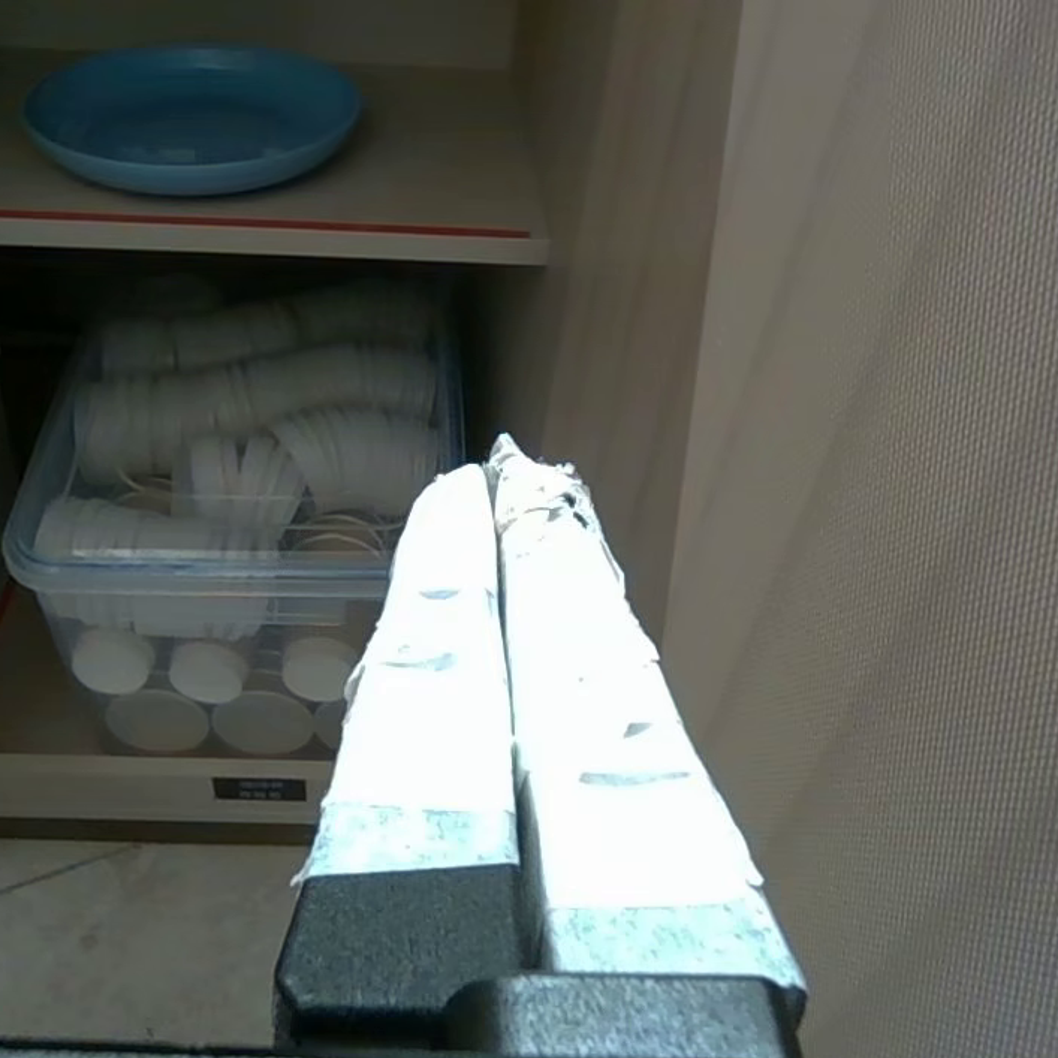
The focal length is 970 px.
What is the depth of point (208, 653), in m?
0.677
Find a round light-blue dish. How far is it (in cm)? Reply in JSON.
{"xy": [187, 121], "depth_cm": 61.8}
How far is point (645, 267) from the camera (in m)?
0.335
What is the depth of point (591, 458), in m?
0.411
